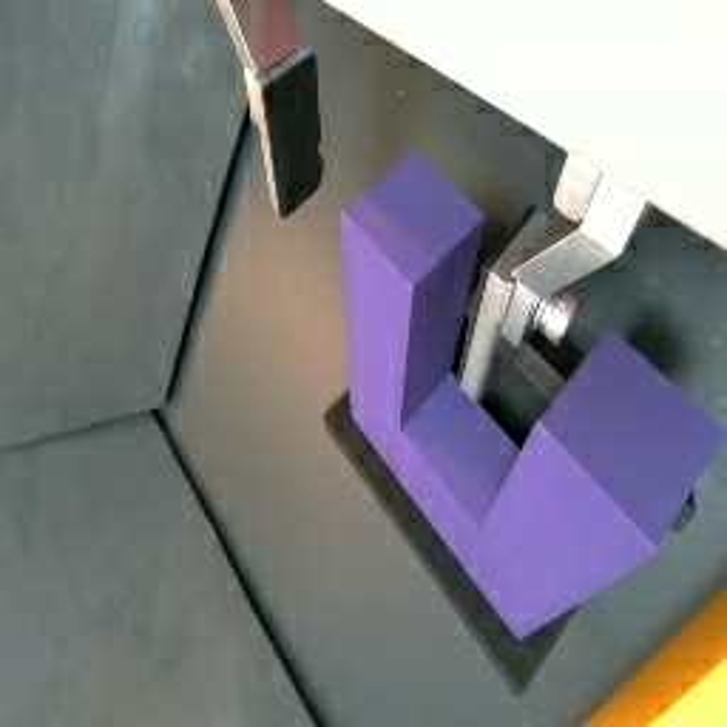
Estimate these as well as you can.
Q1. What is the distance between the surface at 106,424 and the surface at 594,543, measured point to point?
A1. About 38.1 centimetres.

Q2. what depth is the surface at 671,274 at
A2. About 16.0 centimetres.

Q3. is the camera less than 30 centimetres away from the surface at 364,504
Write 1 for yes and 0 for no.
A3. 1

